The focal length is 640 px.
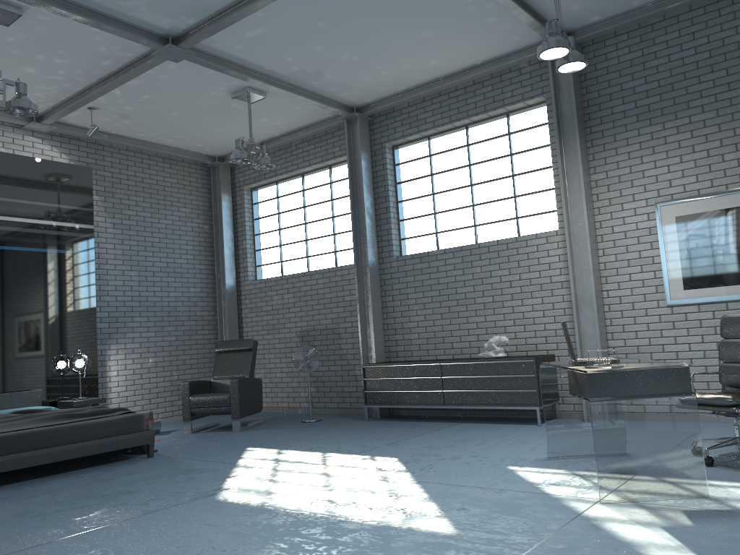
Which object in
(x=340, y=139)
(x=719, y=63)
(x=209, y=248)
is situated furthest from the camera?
(x=209, y=248)

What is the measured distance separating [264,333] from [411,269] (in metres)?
2.83

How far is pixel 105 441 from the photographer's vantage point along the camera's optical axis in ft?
18.9

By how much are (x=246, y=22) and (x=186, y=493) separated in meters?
4.18

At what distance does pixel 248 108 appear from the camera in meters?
7.65

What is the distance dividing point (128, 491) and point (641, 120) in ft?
18.8

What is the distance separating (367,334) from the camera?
819 cm

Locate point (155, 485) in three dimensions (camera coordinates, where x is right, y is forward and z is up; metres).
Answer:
(-1.61, 4.82, -1.56)

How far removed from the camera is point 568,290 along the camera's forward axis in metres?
6.80

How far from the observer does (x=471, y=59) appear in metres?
7.16

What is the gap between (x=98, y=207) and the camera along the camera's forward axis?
341 inches

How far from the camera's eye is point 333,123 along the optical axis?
8623mm

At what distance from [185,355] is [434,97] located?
513 centimetres

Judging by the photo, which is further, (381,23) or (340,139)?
(340,139)

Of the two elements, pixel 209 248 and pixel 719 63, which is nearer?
pixel 719 63

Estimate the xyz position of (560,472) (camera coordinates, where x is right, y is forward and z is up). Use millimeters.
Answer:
(1274, 4287, -1308)

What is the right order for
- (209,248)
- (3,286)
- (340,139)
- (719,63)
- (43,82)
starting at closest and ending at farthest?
(719,63) < (43,82) < (3,286) < (340,139) < (209,248)

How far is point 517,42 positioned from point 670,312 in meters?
3.20

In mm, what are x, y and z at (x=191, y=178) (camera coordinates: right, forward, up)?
(-2763, 9940, 1530)

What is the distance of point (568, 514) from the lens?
131 inches

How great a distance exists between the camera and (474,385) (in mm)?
6869

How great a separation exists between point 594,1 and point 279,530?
5.42 m
